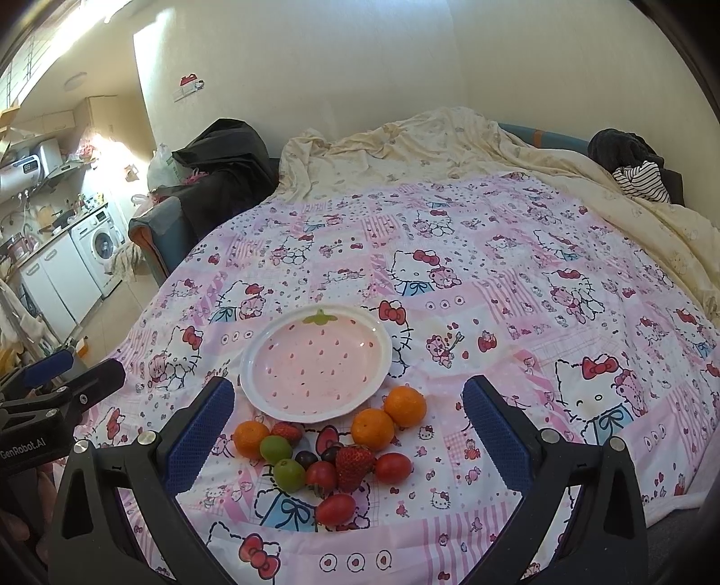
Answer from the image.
[request] Distance, the spot at (541, 260) to the spot at (236, 112)?
A: 3.029 meters
B: 0.908 meters
C: 5.533 meters
D: 1.659 meters
[reply] D
[request] I need the actual distance from the spot at (248, 490) to the spot at (448, 234), not the on-screen one.
A: 0.306 meters
B: 0.092 meters
C: 0.168 meters
D: 0.556 meters
[reply] D
[request] Which is farther away in this picture, the spot at (244, 503) or the spot at (448, 234)?
A: the spot at (448, 234)
B: the spot at (244, 503)
[reply] A
